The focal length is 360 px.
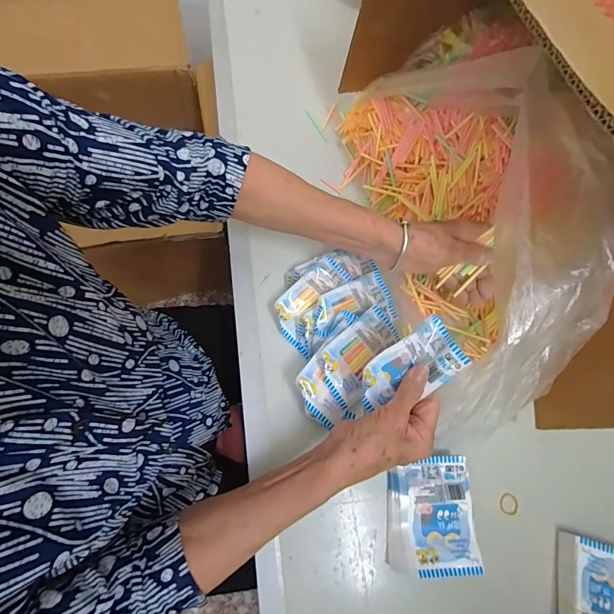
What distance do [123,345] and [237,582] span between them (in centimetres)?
40.4

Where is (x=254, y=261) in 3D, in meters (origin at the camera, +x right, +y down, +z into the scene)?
(-0.066, -0.057, 0.456)

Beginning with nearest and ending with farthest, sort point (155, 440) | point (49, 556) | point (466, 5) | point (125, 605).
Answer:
1. point (49, 556)
2. point (125, 605)
3. point (155, 440)
4. point (466, 5)

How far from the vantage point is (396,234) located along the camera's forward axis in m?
0.354

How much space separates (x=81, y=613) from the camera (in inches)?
9.79

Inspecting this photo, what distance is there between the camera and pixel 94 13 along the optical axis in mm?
639

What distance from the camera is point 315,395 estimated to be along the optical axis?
1.235ft

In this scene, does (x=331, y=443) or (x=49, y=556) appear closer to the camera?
(x=49, y=556)

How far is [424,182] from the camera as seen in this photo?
479 millimetres

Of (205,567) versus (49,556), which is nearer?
(49,556)

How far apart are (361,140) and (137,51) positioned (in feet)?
1.558

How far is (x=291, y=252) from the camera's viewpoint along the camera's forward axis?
0.463 metres

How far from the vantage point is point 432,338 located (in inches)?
13.53

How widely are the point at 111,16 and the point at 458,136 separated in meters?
0.642

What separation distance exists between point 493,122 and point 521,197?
9.04 inches

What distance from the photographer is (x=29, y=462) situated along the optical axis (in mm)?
231

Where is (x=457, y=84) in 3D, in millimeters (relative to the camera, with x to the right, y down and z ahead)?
(178, -262, 429)

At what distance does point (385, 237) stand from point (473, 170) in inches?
7.92

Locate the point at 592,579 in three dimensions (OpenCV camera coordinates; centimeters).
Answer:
(28.2, 26.9, 35.9)

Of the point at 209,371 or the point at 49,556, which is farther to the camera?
the point at 209,371

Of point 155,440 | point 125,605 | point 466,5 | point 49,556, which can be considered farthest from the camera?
point 466,5

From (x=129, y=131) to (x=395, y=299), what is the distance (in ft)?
1.056

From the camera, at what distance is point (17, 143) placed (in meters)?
0.214
